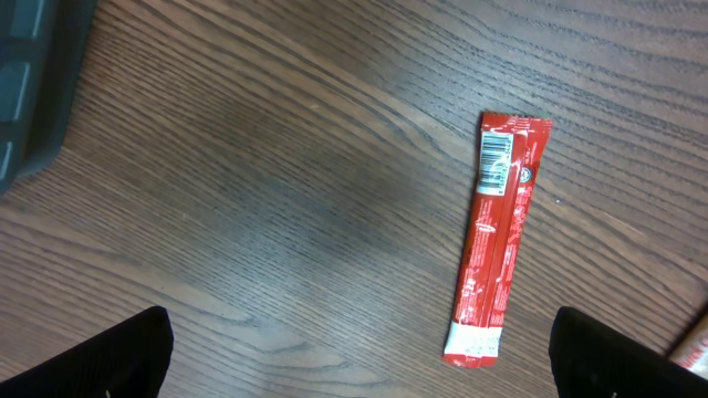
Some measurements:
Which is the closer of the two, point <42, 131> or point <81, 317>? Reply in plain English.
Point <42, 131> is the nearer one.
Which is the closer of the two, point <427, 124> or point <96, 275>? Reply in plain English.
Point <427, 124> is the nearer one.
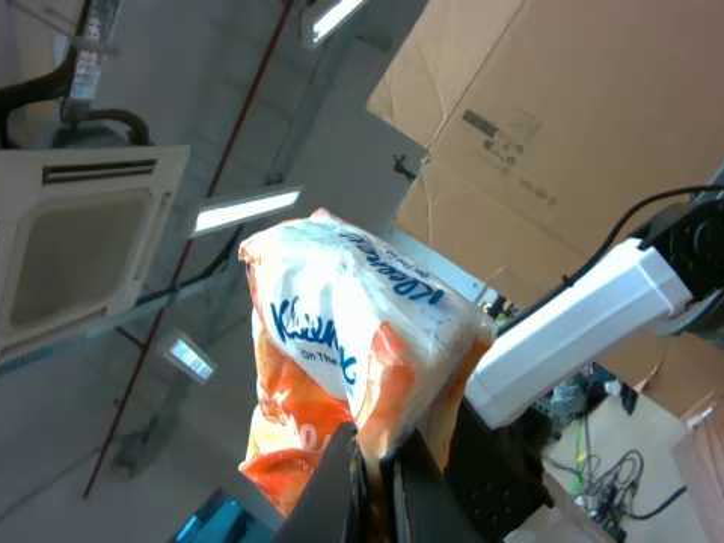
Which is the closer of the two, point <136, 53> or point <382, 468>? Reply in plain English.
Point <382, 468> is the nearer one.
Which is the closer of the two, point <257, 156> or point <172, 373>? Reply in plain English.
Point <257, 156> is the nearer one.
